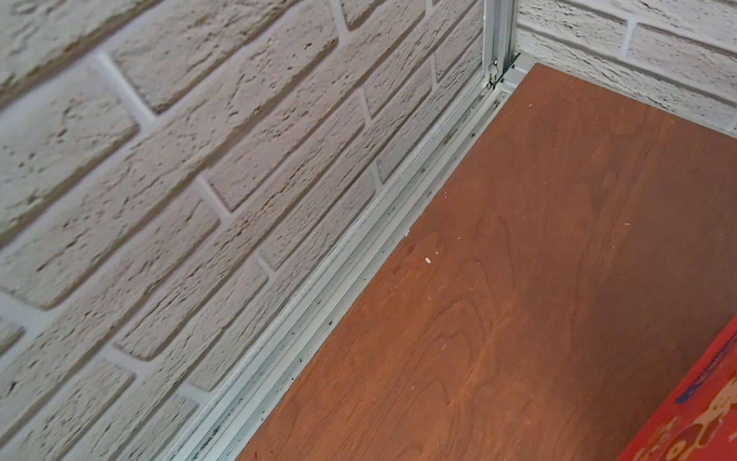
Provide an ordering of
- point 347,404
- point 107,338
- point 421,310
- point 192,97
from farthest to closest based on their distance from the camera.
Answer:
1. point 421,310
2. point 347,404
3. point 107,338
4. point 192,97

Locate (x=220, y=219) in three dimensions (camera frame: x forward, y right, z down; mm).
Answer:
(352, -107, -7)

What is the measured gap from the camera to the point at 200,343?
0.399 metres

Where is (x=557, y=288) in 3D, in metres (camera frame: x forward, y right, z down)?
(0.383, 0.178, 0.051)

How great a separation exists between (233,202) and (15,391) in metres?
0.161

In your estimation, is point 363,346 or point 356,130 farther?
point 356,130

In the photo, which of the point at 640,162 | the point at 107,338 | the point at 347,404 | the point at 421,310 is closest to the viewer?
the point at 107,338

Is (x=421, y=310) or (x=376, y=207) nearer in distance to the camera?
(x=421, y=310)

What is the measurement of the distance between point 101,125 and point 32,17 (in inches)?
2.11

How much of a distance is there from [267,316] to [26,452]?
191 mm

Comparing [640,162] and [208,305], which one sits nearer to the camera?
[208,305]

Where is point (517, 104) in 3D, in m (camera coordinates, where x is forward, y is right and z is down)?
(0.504, 0.181, -0.141)

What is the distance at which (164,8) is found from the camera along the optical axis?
25.5 centimetres

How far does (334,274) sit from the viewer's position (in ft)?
1.539

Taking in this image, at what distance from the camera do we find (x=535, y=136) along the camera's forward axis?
0.475m

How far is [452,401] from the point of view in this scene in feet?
1.169

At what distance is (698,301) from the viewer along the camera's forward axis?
347 millimetres

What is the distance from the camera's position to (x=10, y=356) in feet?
0.916

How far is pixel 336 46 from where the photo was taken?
14.29 inches

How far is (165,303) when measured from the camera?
0.348 meters

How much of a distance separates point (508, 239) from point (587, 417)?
168 mm

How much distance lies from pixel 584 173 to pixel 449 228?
16.0 centimetres

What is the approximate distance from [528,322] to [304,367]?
0.204m
